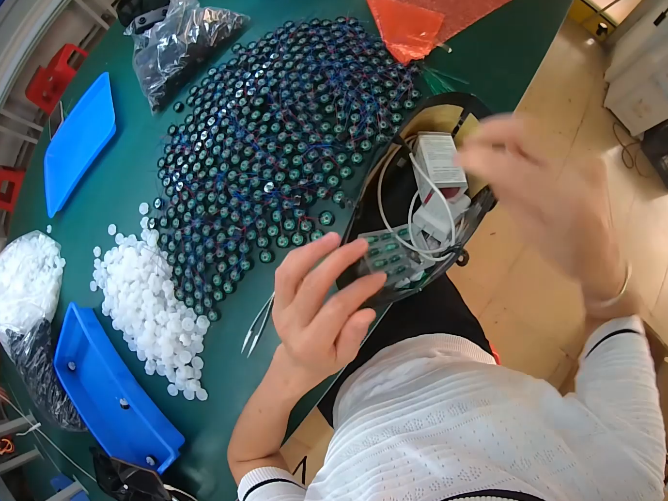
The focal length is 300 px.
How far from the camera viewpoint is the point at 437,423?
241 millimetres

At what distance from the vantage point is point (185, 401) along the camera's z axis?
417 millimetres

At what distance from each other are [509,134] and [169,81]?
59.3 centimetres

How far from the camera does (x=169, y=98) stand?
0.461 meters

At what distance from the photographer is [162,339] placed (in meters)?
0.406

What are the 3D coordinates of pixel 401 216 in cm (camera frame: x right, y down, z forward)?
(7.7, -3.9, 33.1)

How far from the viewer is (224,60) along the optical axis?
453 mm

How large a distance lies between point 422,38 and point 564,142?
3.580 ft

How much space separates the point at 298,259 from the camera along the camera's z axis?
217 millimetres

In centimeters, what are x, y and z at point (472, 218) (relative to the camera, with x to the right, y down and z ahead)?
(12.2, -2.9, 24.4)

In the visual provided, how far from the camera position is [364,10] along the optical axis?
42.5 cm

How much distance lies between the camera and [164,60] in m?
0.425

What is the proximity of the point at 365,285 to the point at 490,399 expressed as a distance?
175mm

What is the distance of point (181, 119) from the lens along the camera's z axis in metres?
0.458

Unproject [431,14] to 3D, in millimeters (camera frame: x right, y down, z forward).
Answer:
(165, -442, 401)

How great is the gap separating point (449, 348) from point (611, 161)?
1441mm
